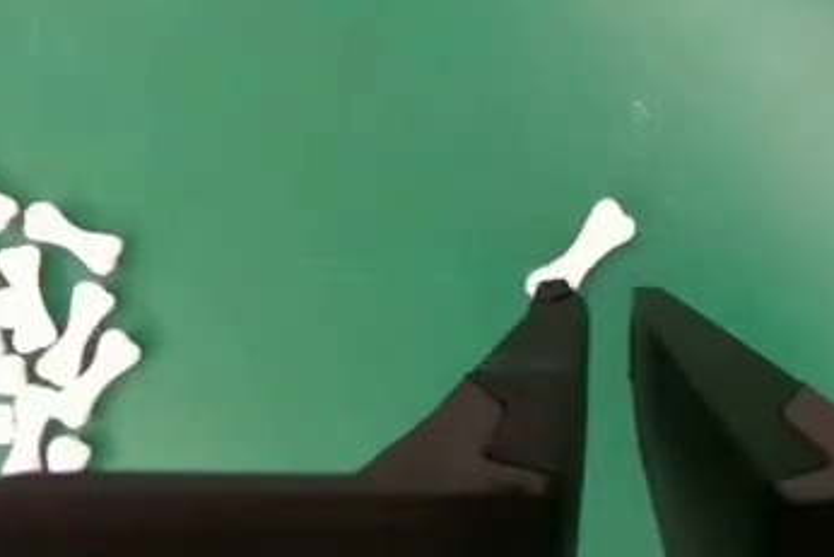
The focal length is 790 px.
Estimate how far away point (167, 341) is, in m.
0.19
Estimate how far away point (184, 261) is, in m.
0.19
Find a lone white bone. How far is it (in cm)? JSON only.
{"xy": [584, 247], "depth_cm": 17.2}
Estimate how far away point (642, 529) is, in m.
0.16
